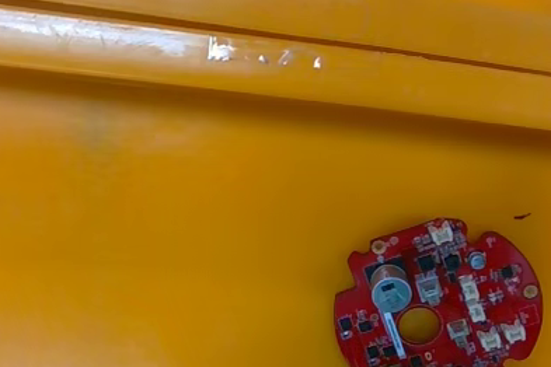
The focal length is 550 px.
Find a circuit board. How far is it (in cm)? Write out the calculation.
Location: (487, 303)
Edges: (335, 329), (541, 296)
Size in pixels = sqrt((541 - 335)**2 + (329 - 296)**2) = 209 px
Real size ~ 9.1 cm
Depth = focal length * real size / size in pixels = 550 * 9.1 / 209 = 23.9 cm
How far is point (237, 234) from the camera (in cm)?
23.4
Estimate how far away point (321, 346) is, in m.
0.256
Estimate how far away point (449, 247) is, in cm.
23.2
